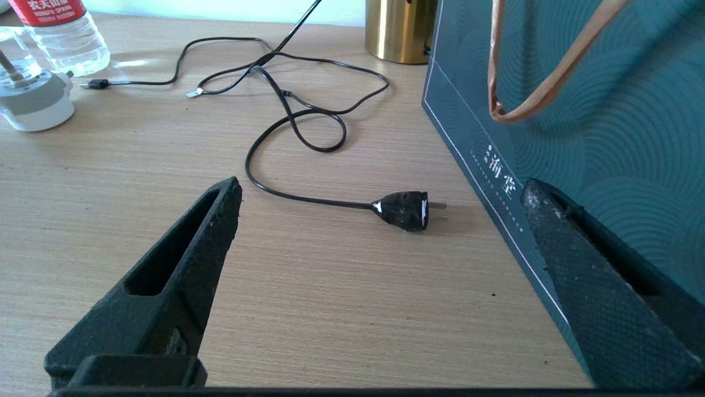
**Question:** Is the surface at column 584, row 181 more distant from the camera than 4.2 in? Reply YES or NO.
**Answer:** YES

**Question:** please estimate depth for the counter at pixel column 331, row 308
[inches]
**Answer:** Looks like 9.5 in.

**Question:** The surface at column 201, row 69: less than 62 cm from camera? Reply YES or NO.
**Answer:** YES

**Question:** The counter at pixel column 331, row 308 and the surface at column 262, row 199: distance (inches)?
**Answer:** They're about 4.7 in apart.

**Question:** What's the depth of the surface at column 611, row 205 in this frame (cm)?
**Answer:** Close to 18.2 cm.

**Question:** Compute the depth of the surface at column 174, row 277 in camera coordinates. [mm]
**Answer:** Estimated at 76 mm.

